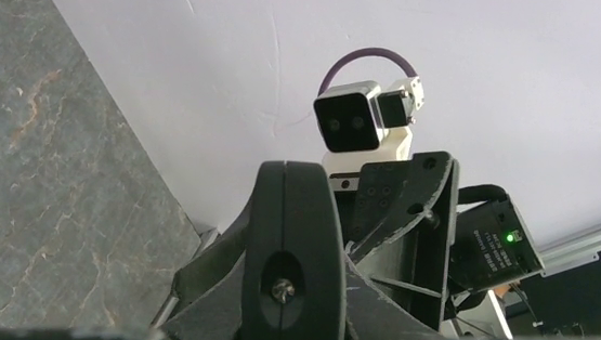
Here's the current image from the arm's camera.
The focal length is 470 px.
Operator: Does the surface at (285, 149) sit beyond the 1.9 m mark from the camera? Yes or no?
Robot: no
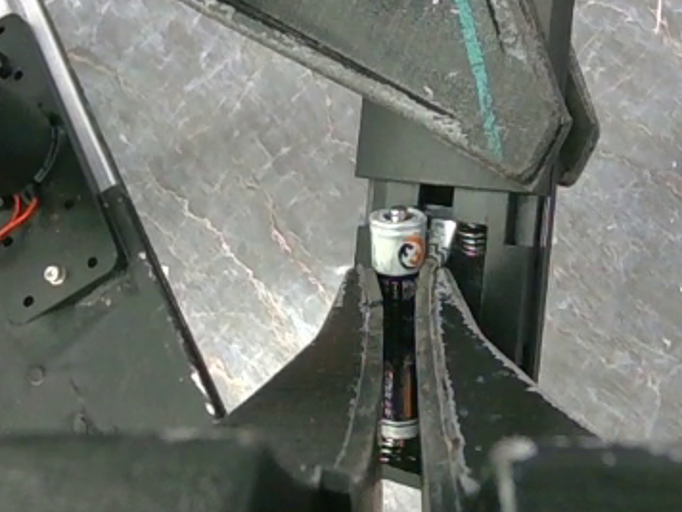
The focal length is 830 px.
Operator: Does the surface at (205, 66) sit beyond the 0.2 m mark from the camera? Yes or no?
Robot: yes
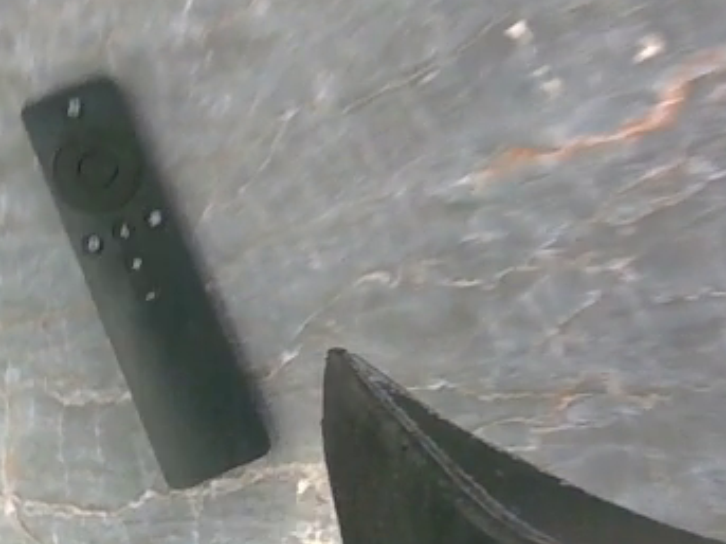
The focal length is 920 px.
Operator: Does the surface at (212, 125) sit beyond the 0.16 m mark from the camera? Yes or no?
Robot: yes
